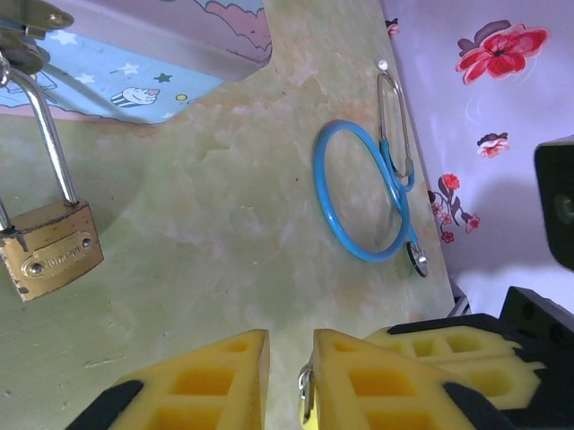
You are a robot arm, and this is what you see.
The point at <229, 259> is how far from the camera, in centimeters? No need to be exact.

Maybe 20 cm.

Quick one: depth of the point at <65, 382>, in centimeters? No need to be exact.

Approximately 13 cm.

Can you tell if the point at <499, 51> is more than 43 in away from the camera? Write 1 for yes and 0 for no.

0

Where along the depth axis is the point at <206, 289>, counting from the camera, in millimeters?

Maybe 184 mm.

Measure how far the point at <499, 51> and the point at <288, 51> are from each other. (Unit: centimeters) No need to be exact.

Around 41 cm, point to point.

